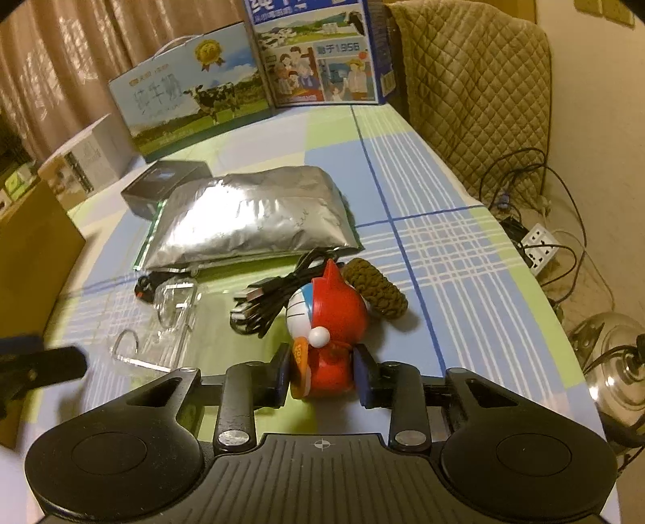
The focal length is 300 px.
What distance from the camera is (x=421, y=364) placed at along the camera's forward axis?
168 mm

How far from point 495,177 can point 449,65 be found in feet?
1.010

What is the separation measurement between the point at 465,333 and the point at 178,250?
0.227m

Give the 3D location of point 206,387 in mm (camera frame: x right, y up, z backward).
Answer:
(-35, -34, -85)

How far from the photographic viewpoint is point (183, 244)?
0.234m

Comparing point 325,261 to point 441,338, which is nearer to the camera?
point 441,338

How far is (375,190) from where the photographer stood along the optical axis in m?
0.290

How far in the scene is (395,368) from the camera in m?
0.094

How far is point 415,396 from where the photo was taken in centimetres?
7.5

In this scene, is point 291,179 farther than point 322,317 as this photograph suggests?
Yes

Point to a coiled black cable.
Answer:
(274, 298)

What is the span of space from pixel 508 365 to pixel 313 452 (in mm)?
153

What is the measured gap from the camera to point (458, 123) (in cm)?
54.1

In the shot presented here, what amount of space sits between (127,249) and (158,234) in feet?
0.398

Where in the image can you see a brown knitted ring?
(375, 290)

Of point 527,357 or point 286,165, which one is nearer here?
point 527,357

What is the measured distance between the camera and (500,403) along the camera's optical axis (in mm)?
67

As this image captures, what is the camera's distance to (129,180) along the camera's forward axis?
0.488 meters

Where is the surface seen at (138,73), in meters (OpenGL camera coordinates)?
(-0.326, 0.369, -0.372)
